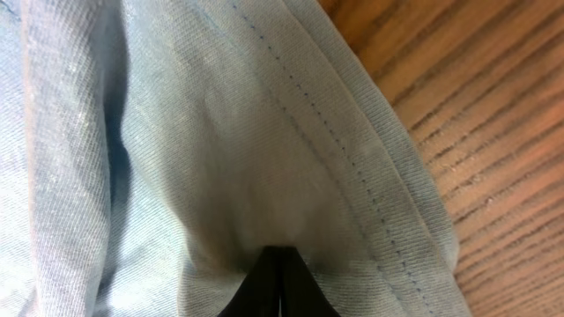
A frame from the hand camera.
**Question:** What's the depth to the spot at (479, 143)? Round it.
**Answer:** 7 cm

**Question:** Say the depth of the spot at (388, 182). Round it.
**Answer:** 8 cm

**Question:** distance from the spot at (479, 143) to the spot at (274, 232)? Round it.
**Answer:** 6 cm

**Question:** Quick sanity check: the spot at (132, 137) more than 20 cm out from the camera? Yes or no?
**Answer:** No

